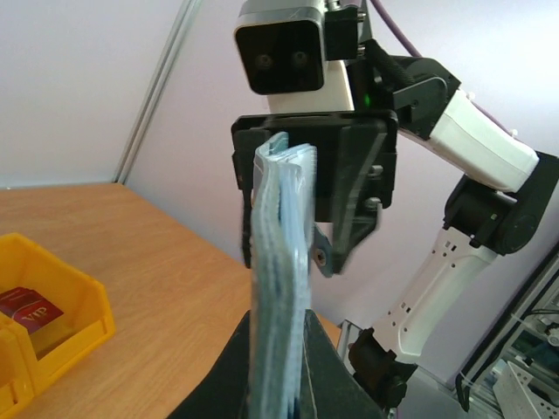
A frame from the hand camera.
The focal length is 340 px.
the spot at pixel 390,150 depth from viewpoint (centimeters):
20.9
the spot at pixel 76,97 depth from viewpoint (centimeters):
72.6
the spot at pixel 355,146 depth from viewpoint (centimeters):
17.5
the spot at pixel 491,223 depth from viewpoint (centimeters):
42.1
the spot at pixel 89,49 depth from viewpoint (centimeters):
69.7
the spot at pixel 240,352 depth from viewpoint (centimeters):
6.9
